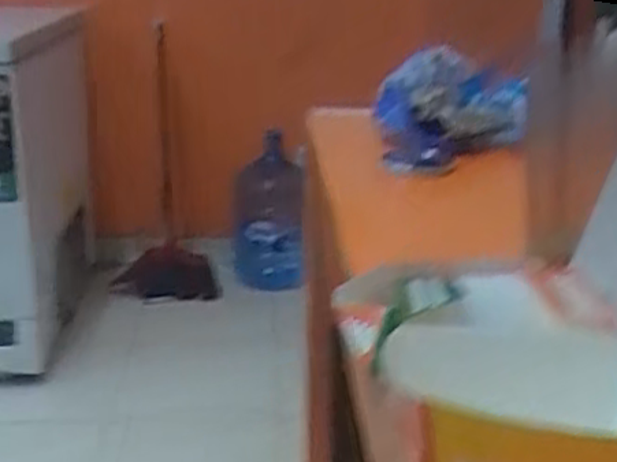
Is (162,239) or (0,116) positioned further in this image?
(162,239)

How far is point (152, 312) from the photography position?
7.264 ft

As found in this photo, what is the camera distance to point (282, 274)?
2.290m

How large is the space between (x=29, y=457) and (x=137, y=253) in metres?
0.886

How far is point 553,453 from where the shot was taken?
0.979ft

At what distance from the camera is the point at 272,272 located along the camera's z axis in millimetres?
2299

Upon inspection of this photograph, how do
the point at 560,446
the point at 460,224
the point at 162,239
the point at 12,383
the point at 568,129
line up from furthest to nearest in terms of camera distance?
the point at 162,239 > the point at 12,383 > the point at 460,224 > the point at 568,129 > the point at 560,446

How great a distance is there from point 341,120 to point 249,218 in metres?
1.364

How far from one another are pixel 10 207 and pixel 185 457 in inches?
25.33

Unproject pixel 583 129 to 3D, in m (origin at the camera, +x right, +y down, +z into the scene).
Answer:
(0.186, -0.069, 0.597)

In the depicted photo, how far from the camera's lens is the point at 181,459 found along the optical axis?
177.0 centimetres

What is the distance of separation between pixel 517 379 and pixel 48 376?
1.737 m

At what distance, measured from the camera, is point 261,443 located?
1.800 meters

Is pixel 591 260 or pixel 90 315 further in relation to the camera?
pixel 90 315

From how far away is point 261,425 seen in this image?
1.886 m

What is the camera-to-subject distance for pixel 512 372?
416 mm

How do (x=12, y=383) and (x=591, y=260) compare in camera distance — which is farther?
(x=12, y=383)

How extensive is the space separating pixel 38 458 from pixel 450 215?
47.39 inches

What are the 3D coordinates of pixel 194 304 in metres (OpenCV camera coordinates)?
(-0.297, 0.192, 2.291)

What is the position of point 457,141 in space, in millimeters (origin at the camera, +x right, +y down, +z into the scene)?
(139, -83, 819)

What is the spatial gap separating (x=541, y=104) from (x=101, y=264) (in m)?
2.139

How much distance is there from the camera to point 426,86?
0.873 m

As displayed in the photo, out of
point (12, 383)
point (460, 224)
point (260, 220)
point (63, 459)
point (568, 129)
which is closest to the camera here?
point (568, 129)
